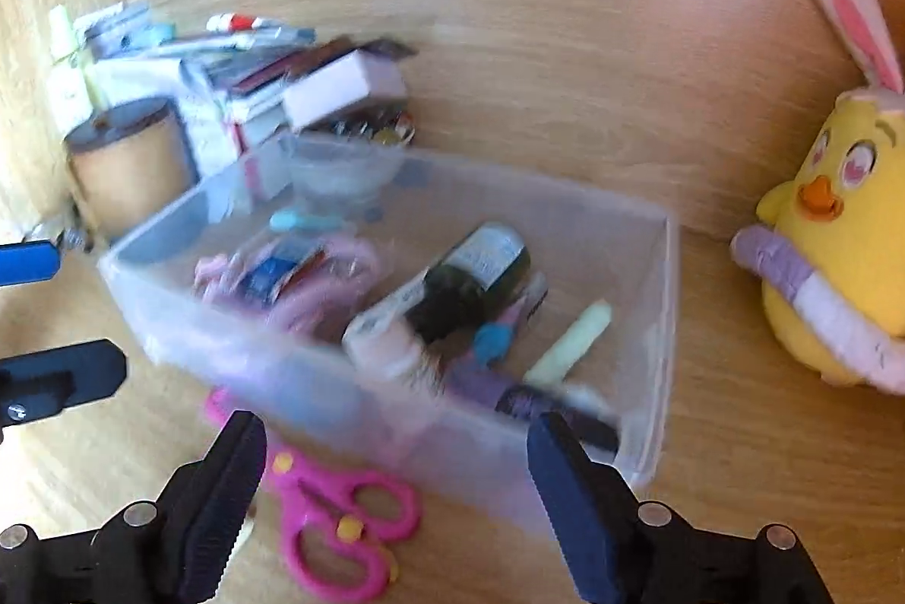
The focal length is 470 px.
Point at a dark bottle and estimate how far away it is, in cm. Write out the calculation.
Position in the image: (472, 284)
Endpoints: (444, 256), (493, 315)
Apparent size = sqrt((493 - 444)^2 + (315 - 256)^2) = 77 px
Actual size ≈ 4.1 cm
Depth = focal length * actual size / apparent size = 470 * 4.1 / 77 = 25.0 cm
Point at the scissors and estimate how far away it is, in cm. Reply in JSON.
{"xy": [316, 494], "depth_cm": 19.5}
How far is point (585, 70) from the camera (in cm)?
30.1
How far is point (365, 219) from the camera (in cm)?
33.7
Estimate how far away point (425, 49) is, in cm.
34.3
